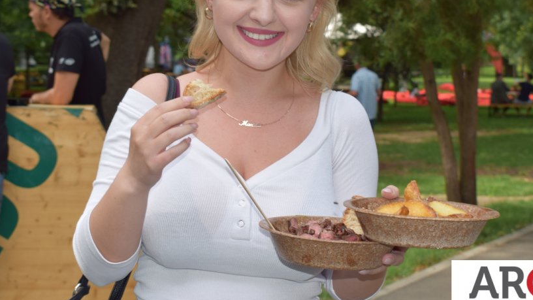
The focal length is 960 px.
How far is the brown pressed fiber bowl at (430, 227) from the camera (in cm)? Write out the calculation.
Edges: (344, 205), (499, 216)
Actual size: about 35.0 cm
Size in the image = sqrt((499 - 344)^2 + (216 - 205)^2) = 155 px
Depth = focal length * actual size / size in the image = 960 * 35.0 / 155 = 216.8 cm
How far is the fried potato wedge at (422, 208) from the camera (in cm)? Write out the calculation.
Edges: (404, 202), (436, 216)
Actual size: about 8.2 cm
Size in the image = sqrt((436 - 404)^2 + (216 - 202)^2) = 35 px
Depth = focal length * actual size / size in the image = 960 * 8.2 / 35 = 224.9 cm
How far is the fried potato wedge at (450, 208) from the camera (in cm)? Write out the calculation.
Edges: (428, 205), (468, 215)
Actual size: about 9.8 cm
Size in the image = sqrt((468 - 428)^2 + (215 - 205)^2) = 41 px
Depth = focal length * actual size / size in the image = 960 * 9.8 / 41 = 229.5 cm
